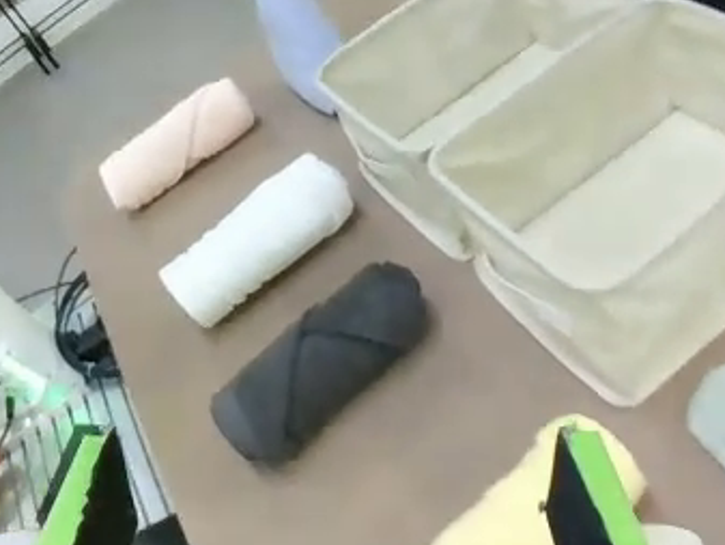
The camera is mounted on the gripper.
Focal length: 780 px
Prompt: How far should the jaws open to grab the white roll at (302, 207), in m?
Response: roughly 0.083 m

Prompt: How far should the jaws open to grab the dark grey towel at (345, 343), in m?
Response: roughly 0.081 m

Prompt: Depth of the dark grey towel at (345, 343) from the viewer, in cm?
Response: Roughly 64.2 cm from the viewpoint.

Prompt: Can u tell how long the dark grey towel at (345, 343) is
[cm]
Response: Somewhere around 20.9 cm.

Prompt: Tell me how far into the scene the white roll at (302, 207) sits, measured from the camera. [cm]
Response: I'd say 78.5 cm.

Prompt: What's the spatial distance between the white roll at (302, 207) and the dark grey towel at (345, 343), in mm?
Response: About 189 mm apart.

